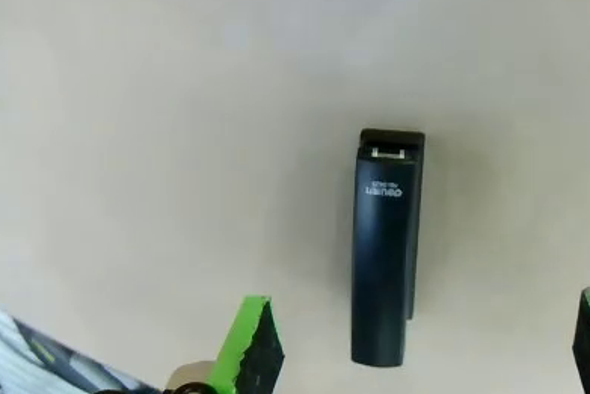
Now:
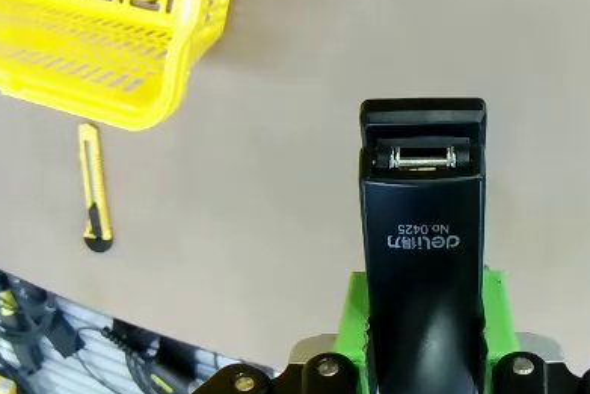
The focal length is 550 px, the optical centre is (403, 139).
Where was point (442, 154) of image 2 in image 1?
moved
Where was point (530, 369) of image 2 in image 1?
on the gripper
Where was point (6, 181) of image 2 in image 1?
out of view
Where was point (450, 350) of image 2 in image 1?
moved
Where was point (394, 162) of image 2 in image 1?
moved
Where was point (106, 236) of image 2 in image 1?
out of view
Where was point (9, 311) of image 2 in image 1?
out of view
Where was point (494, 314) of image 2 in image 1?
on the gripper
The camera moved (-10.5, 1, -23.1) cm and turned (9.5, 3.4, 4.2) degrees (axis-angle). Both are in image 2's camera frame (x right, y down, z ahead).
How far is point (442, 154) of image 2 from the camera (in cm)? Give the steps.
Match in image 1: it moved, so can't triangulate
Depth by eye ≈ 11.6 cm
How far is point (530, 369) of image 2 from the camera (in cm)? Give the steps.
Match in image 1: it moves with the camera, so can't triangulate
Depth by eye ≈ 10.2 cm
